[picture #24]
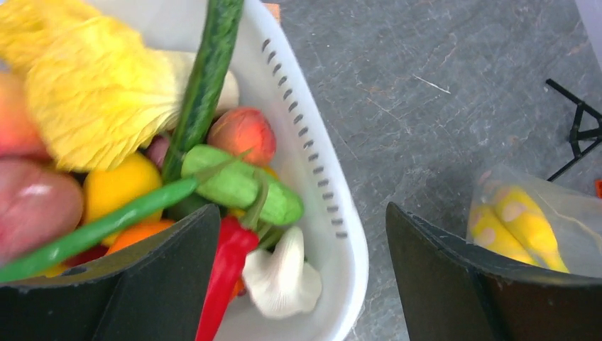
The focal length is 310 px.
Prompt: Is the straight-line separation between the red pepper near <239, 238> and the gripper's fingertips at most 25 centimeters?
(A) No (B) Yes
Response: (B)

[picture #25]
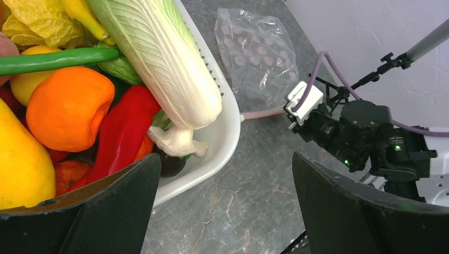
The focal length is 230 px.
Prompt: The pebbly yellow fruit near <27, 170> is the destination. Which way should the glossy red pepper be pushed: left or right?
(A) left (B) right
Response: (A)

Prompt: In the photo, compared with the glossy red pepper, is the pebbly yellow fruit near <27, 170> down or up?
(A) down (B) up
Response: (A)

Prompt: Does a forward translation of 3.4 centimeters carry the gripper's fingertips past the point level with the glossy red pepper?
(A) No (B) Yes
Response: (A)

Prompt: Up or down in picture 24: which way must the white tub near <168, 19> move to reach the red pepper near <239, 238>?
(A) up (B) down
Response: (B)

